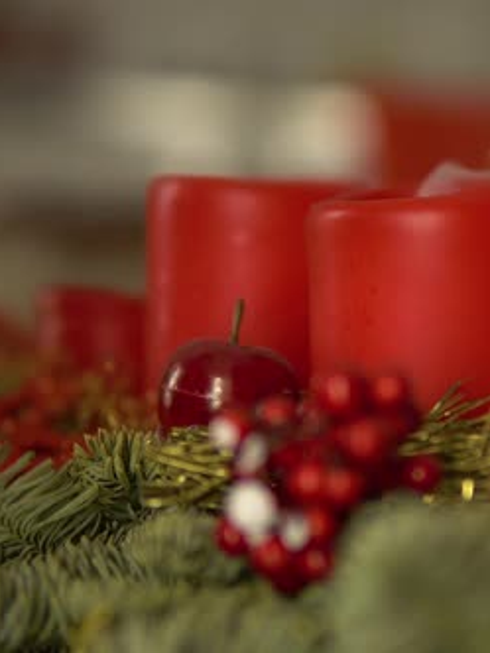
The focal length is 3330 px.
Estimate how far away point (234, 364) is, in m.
0.78
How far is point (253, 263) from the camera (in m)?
0.84
